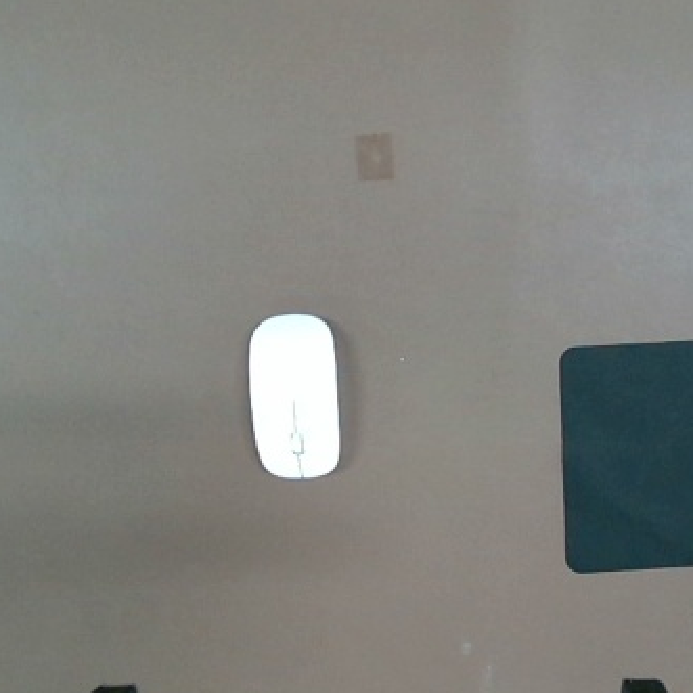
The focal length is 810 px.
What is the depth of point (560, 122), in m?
0.535
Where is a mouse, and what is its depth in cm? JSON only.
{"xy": [292, 350], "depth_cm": 54.9}
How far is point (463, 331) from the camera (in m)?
0.556
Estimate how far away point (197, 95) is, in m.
0.527
